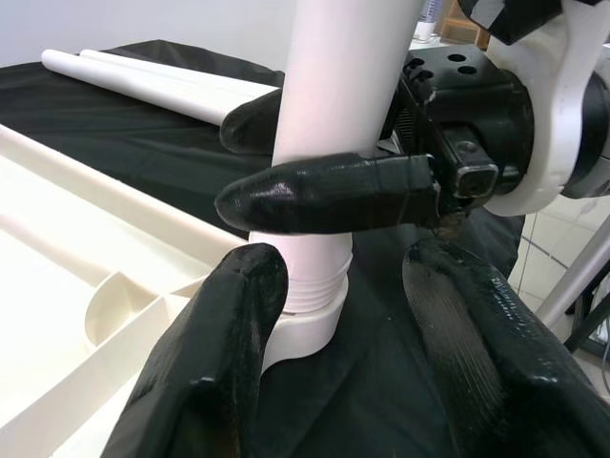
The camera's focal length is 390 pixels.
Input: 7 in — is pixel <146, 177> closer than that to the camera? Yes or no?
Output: No
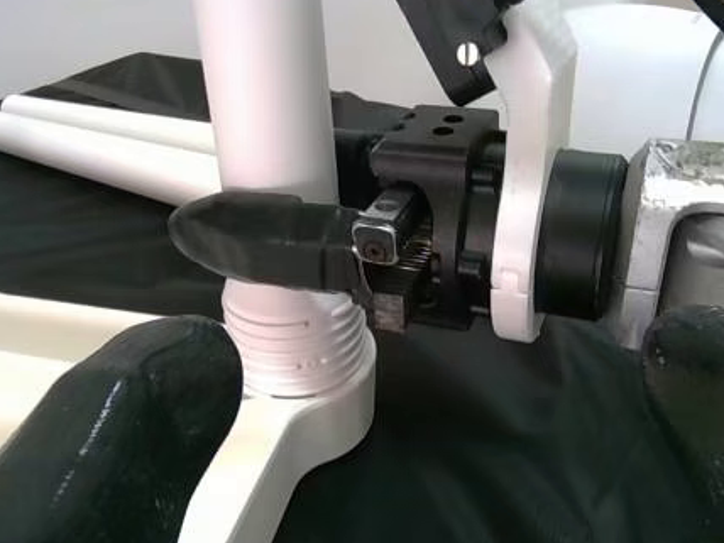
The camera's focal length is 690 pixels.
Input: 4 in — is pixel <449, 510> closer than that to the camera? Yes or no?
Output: No
